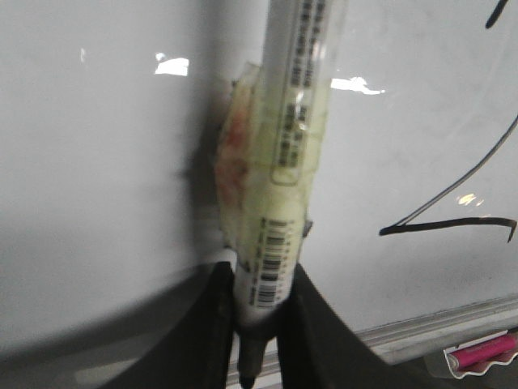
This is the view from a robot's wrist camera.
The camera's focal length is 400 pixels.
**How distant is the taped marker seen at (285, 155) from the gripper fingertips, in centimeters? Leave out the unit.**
5.8

